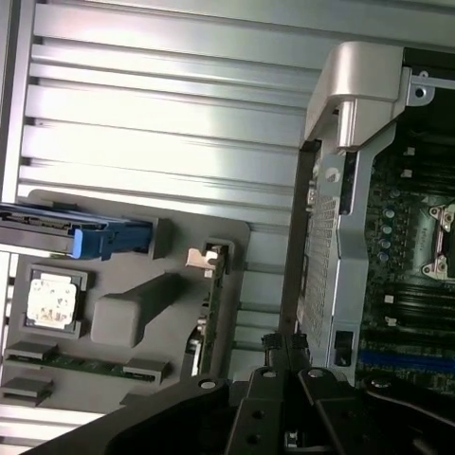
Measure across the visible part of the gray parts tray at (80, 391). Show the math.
True size ≈ 21.4 cm
Opposite edges: (16, 280), (235, 314)
Size in the image = √((235 − 16)² + (314 − 280)²) = 222 px
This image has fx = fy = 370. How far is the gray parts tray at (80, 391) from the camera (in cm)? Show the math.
Distance = focal length × true size / size in the image = 370 × 21.4 / 222 = 35.7 cm
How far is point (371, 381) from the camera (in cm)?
10.6
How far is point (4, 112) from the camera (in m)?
0.36
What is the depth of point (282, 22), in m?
0.36
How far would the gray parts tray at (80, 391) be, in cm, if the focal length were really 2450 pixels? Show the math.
Distance = focal length × true size / size in the image = 2450 × 21.4 / 222 = 236.2 cm
